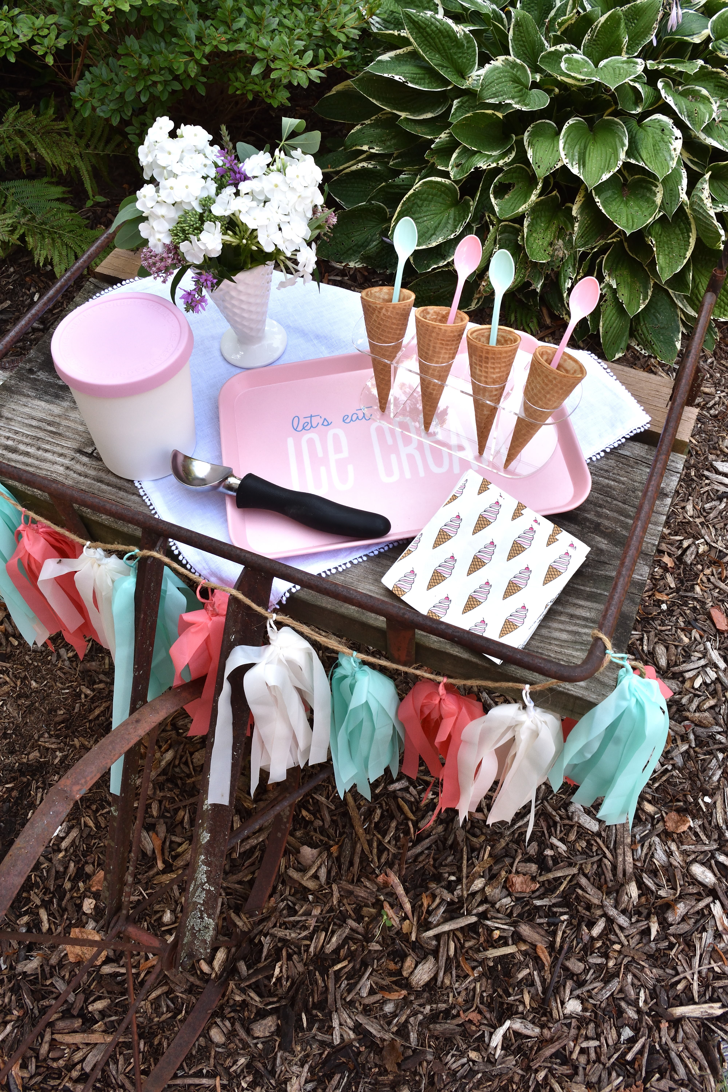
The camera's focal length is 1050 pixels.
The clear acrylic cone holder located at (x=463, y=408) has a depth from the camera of 97.5 cm.
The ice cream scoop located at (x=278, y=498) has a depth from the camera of 89.5 cm.
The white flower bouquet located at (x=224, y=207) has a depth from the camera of 86.2 cm.
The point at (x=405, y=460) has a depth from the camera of 95.8 cm.
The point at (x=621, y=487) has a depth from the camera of 96.3 cm.
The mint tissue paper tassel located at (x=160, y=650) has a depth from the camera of 102.0 cm.
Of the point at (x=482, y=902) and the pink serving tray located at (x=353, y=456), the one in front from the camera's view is the pink serving tray located at (x=353, y=456).
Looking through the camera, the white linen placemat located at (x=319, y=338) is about 105.6 cm away.
